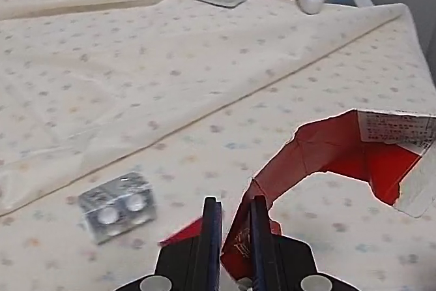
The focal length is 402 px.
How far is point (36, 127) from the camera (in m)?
0.30
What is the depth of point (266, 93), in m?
0.37
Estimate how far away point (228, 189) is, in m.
0.27
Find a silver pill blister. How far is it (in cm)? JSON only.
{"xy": [119, 206], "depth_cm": 21.6}
